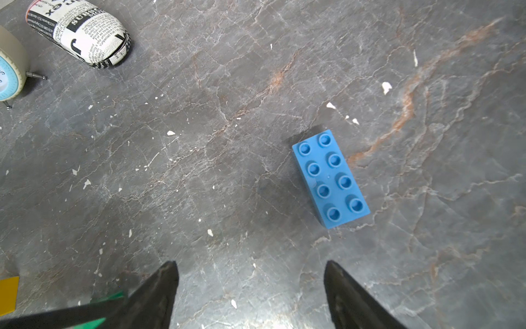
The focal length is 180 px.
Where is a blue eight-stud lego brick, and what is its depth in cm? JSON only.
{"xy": [331, 179], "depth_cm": 13.6}
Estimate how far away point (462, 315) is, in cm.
12.2
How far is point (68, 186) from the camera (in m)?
0.211
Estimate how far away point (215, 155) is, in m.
0.181
